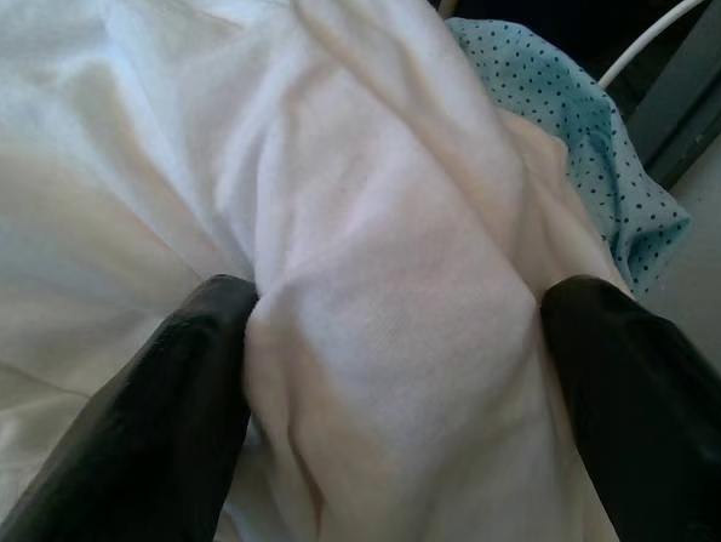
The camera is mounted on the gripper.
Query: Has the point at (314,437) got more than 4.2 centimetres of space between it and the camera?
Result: yep
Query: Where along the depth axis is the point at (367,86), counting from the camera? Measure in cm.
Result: 9.6 centimetres
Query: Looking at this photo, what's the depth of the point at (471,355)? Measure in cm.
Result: 7.3 centimetres
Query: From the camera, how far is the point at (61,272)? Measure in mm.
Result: 94 millimetres
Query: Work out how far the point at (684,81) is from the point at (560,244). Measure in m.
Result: 0.516 metres
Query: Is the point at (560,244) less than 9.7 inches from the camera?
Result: yep
